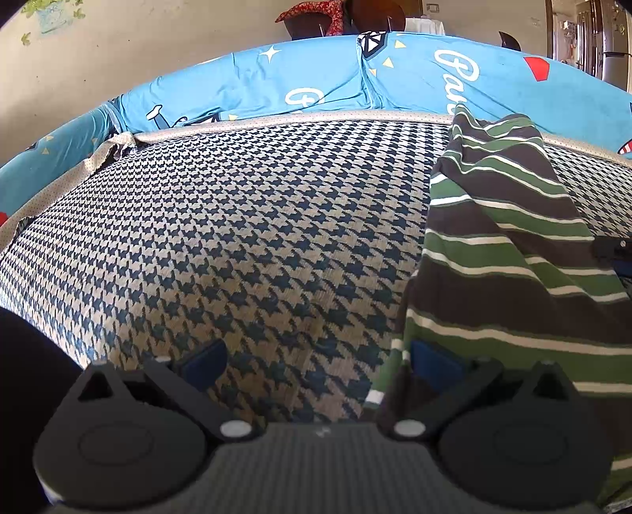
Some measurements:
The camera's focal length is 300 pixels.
- Taking depth into account, what's the distance between the spot at column 317, row 177 and the spot at column 360, row 296?
A: 29.4 cm B: 19.0 cm
- B
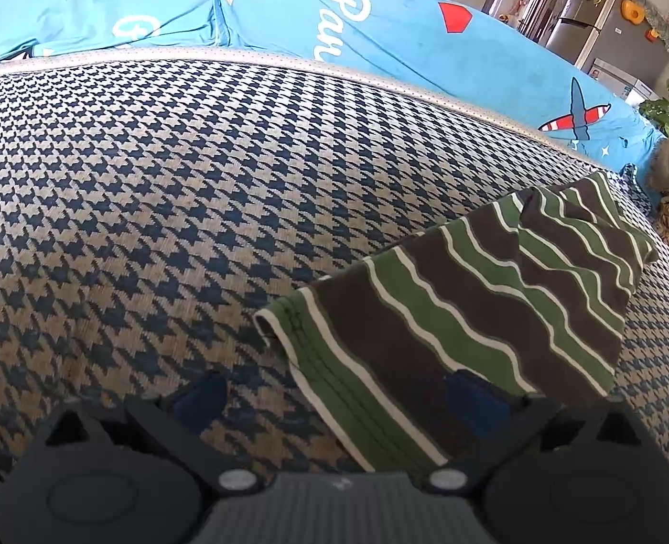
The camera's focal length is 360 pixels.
- Taking depth into account, what's the distance between the spot at column 503, row 38 and the spot at column 107, row 297?
A: 69.6 cm B: 35.2 cm C: 137.6 cm
- A
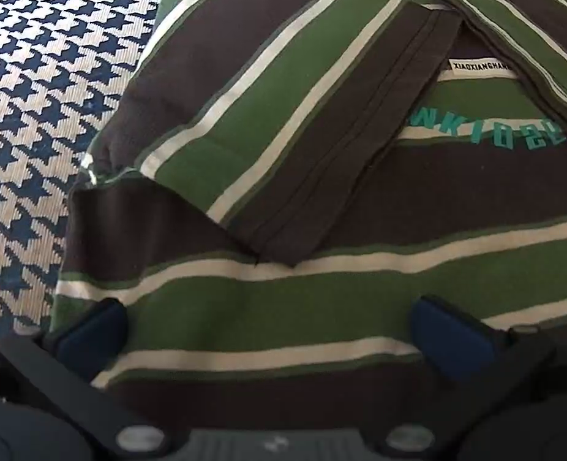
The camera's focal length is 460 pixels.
- Taking depth into account, what's the distance between the spot at column 556, row 147 and the spot at column 384, row 349?
A: 18.8 cm B: 12.2 cm C: 29.1 cm D: 44.8 cm
- B
